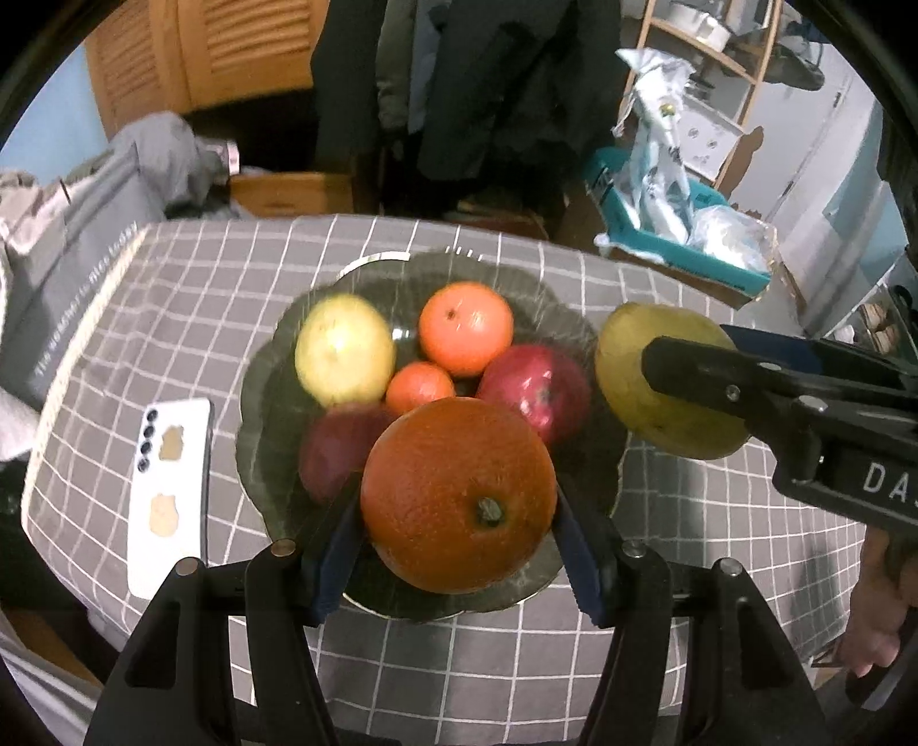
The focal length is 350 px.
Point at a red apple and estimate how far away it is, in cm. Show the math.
Position in the image: (533, 379)
Endpoints: (495, 358), (585, 419)
Span in pixels = sqrt((585 - 495)^2 + (419 - 358)^2) = 109 px
True span ≈ 6.4 cm
Distance = focal length * true span / span in pixels = 350 * 6.4 / 109 = 20.6 cm
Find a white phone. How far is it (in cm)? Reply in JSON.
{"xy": [164, 506], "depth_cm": 17.6}
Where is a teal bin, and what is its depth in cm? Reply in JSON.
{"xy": [607, 162], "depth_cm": 48.9}
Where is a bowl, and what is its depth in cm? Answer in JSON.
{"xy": [275, 405], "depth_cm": 20.6}
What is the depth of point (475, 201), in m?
0.75
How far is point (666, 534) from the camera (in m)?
0.20
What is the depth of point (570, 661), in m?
0.17
